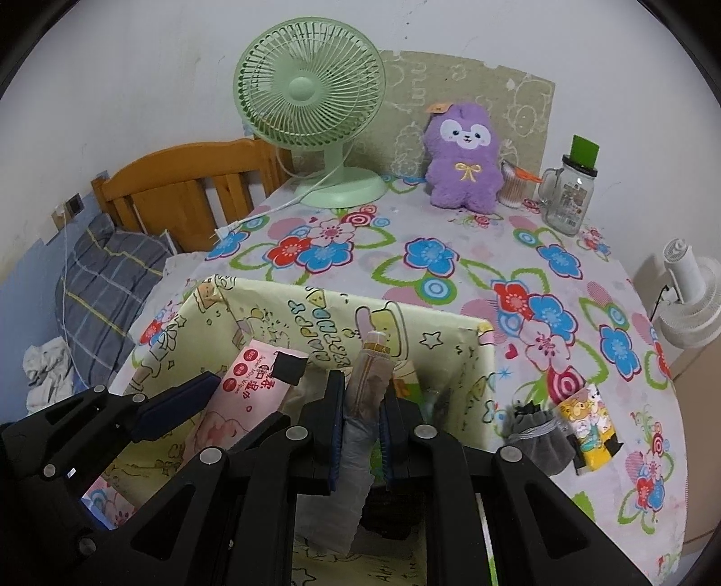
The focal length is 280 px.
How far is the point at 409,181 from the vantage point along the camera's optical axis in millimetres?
534

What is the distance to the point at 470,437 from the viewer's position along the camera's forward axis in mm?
116

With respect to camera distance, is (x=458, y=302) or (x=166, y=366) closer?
(x=166, y=366)

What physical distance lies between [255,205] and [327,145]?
412 mm

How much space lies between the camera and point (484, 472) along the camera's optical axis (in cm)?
6.5

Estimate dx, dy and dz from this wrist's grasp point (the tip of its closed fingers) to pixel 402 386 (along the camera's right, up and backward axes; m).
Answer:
(0.025, -0.009, -0.026)

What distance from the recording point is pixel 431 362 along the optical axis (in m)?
0.176

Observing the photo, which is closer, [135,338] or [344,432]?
[344,432]

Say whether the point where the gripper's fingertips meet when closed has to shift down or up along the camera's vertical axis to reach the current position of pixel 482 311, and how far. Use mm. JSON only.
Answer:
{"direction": "up", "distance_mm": 34}

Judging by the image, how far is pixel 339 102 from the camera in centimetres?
29.7

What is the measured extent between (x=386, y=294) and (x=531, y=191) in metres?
0.412

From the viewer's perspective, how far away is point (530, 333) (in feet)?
0.851

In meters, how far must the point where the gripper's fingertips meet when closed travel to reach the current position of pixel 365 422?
0.027

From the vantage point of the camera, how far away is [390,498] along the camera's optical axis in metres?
0.131

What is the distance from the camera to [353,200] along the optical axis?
454mm

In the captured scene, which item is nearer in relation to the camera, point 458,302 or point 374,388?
point 374,388

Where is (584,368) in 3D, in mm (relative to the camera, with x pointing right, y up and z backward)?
(245, -64, -221)

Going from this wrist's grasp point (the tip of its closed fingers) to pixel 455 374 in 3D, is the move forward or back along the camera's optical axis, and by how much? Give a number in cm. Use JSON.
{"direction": "forward", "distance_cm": 4.2}

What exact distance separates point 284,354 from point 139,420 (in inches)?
3.35

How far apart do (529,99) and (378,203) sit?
1.310 feet

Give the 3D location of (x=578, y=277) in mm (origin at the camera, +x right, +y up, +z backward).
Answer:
(333, 47, -320)

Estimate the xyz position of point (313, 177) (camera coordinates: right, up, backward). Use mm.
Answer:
(-90, 264, -509)

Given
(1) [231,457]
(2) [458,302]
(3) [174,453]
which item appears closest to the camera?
(1) [231,457]

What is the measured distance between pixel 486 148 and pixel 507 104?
0.481ft

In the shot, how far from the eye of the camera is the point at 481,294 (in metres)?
0.302

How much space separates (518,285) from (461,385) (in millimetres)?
228

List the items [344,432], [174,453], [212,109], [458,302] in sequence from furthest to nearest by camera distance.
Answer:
[212,109], [458,302], [174,453], [344,432]
